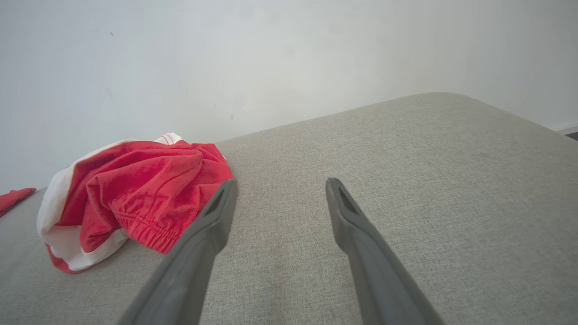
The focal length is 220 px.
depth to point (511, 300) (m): 0.130
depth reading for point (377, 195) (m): 0.216
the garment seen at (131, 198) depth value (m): 0.169
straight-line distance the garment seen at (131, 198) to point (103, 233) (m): 0.071
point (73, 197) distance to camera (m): 0.193
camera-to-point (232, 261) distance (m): 0.193
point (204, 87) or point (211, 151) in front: point (211, 151)
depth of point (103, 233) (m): 0.202
